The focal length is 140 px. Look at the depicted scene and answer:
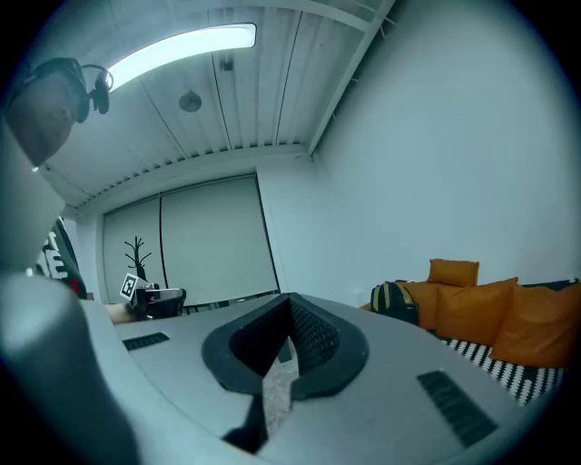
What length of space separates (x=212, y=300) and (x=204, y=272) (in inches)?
15.35

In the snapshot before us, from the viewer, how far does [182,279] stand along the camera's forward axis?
157.6cm

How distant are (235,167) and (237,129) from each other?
52.1cm

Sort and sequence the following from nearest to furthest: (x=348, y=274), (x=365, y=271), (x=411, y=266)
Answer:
(x=411, y=266), (x=365, y=271), (x=348, y=274)

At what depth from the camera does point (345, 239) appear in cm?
175.5

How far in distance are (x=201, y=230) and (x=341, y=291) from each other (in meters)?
2.145

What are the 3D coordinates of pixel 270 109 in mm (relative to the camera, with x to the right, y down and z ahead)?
(-252, -1408, 1277)

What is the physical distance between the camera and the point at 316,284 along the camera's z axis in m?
1.727

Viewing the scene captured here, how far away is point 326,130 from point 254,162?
1115 mm

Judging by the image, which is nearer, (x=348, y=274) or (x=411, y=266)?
(x=411, y=266)

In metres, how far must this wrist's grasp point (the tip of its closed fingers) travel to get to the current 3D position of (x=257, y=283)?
1.826

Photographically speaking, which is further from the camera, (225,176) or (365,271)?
(225,176)

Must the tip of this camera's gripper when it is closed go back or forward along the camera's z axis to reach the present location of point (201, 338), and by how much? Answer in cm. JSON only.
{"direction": "back", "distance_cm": 5.4}

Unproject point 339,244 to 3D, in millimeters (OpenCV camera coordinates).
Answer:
(682, 197, 1881)

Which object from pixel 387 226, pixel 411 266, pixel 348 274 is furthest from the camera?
pixel 348 274

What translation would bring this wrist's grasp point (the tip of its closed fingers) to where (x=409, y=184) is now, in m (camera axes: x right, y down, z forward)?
(0.899, -0.401, 0.716)

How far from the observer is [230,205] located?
1866 mm

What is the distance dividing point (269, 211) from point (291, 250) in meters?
0.591

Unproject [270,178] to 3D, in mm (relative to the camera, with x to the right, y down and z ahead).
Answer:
(-310, -746, 1870)

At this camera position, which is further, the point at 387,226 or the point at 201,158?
the point at 201,158

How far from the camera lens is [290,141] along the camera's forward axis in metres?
1.881

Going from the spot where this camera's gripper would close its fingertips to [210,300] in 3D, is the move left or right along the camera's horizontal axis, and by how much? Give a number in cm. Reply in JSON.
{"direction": "left", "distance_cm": 110.8}

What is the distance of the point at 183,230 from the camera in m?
1.689

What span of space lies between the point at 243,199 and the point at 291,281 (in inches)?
52.07

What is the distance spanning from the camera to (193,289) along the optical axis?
1.583m

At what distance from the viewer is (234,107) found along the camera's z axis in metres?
1.133

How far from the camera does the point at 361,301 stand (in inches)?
61.75
